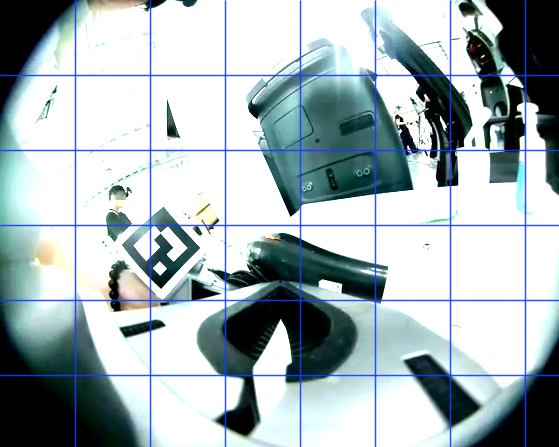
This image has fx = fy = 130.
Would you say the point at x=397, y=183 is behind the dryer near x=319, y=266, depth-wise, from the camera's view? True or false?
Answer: true
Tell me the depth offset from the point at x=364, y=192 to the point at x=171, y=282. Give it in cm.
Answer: -35.1cm
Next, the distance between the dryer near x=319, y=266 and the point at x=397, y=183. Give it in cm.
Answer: 46.9cm
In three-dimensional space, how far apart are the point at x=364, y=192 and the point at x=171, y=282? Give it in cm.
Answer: 55.3cm
